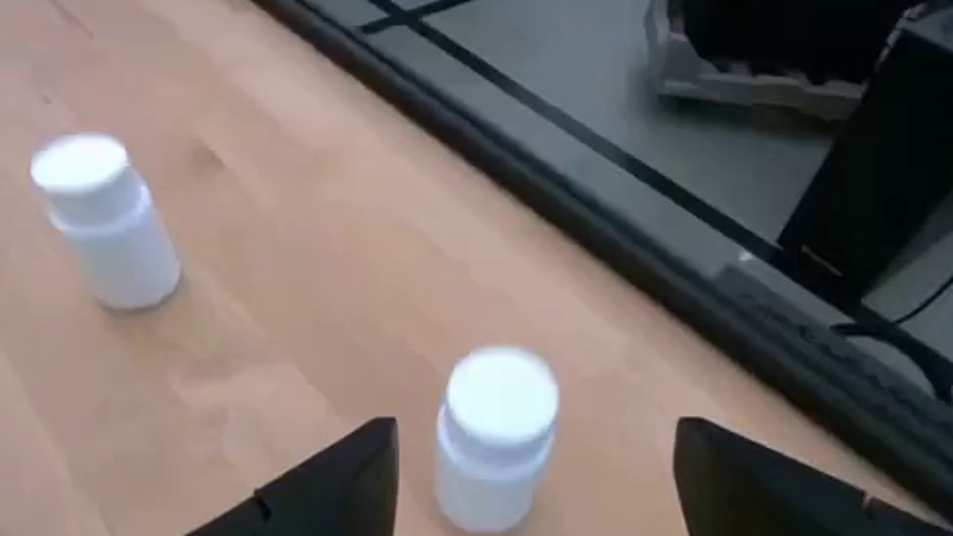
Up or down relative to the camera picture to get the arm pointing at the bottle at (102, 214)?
Up.
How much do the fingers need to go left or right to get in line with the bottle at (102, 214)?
6.3 inches to the left.
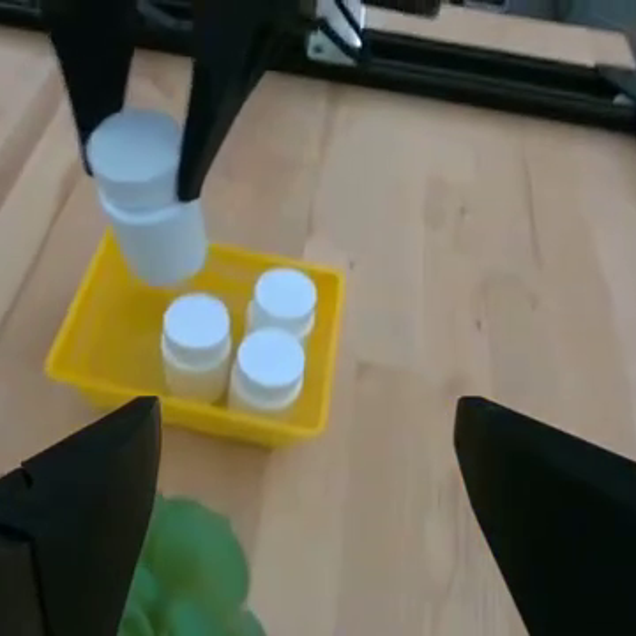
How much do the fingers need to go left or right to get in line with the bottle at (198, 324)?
1.5 inches to the left.
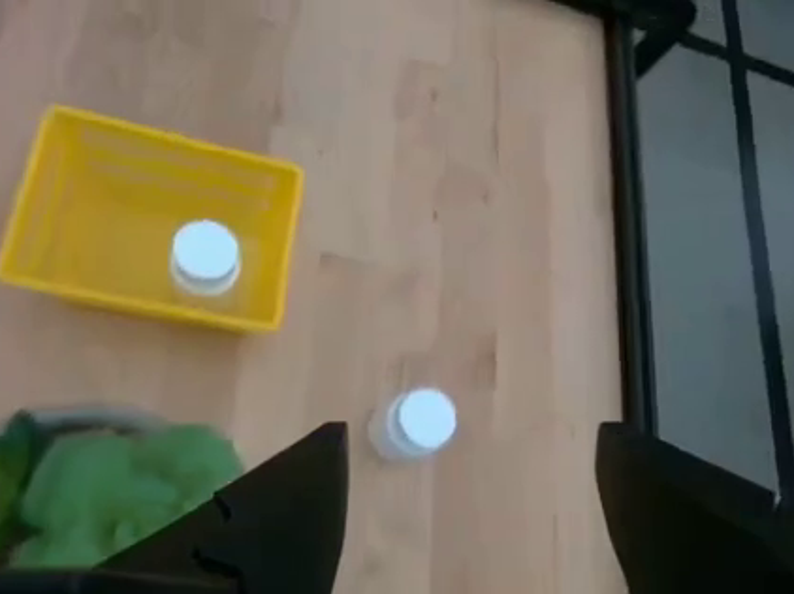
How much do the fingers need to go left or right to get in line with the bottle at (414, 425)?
0.4 inches to the left.
